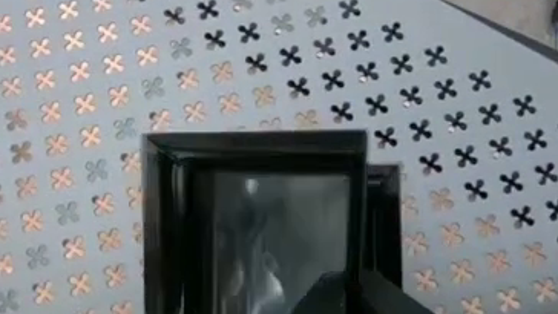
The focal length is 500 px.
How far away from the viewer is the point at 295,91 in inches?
6.34

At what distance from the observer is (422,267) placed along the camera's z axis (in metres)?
0.145

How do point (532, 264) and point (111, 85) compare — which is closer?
point (532, 264)

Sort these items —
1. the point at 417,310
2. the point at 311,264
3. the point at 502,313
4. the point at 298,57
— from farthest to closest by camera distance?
1. the point at 298,57
2. the point at 502,313
3. the point at 311,264
4. the point at 417,310

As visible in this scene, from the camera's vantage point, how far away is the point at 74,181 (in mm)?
158

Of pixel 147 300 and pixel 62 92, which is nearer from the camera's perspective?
pixel 147 300

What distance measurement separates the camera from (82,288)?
0.149m

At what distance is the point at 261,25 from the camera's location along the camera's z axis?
167 millimetres

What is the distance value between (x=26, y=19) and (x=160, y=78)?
51 millimetres

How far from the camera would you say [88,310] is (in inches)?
5.78

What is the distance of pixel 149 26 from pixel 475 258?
0.418 ft

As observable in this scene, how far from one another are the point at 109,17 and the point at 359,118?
8.9cm

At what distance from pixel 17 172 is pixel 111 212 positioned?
0.109 ft

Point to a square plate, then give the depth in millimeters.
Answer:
(250, 236), 123 millimeters

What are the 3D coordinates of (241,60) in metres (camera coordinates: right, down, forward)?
(-0.012, -0.031, 0.164)

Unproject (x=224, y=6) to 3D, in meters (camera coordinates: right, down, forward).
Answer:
(-0.018, -0.049, 0.169)

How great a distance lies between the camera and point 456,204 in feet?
0.491

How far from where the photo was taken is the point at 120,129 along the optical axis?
161 mm
